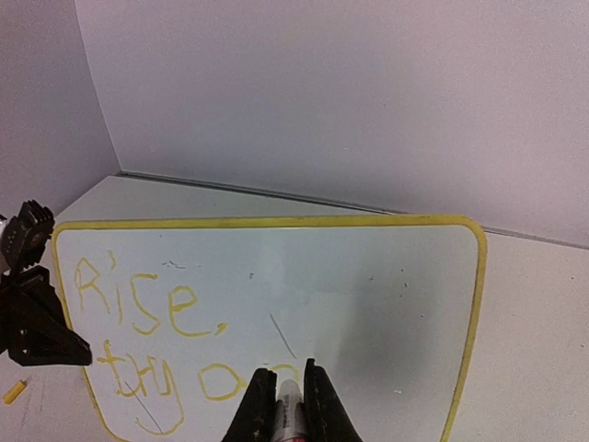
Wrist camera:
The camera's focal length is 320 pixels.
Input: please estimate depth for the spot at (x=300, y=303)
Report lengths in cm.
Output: I'd say 17.8cm.
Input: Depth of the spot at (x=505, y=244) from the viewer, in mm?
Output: Estimated at 410mm.
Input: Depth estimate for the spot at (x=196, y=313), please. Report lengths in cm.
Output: That's 18.9cm.
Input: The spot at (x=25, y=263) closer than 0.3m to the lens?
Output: Yes
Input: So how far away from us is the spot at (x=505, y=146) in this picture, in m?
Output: Depth: 0.387m.
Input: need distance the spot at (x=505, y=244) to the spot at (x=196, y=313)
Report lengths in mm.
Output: approx 453mm
